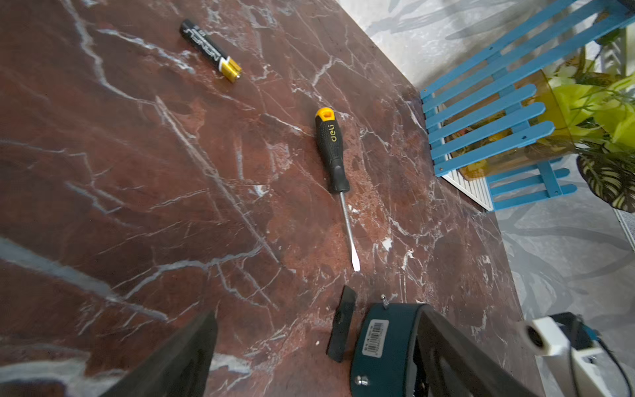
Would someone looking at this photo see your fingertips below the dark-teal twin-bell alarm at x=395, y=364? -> No.
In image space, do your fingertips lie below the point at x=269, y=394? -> No.
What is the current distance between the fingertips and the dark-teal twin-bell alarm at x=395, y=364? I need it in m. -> It's 0.114 m.
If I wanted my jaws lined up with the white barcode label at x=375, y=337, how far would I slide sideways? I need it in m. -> Should be 0.050 m to the right.
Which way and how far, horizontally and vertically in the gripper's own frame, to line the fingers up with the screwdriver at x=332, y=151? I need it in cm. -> You'd move 1.7 cm to the right and 2.4 cm up.
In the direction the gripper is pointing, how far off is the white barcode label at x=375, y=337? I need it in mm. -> Approximately 57 mm.
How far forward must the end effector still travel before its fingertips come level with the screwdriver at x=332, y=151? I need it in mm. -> Close to 164 mm.
